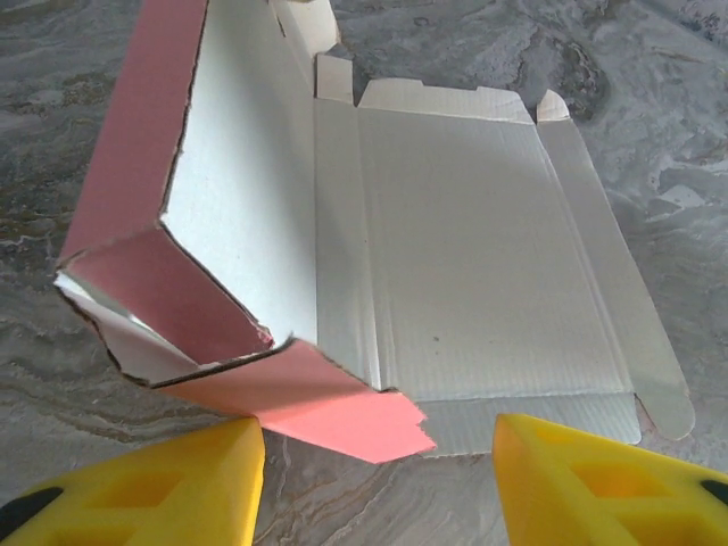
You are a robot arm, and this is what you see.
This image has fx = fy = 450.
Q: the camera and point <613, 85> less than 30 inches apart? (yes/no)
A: yes
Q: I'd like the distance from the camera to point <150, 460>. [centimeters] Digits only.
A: 7.2
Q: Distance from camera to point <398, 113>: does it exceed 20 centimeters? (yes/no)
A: yes
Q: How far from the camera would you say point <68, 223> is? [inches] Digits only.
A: 8.4
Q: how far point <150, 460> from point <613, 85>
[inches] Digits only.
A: 16.3
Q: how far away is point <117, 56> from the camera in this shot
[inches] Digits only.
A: 10.8
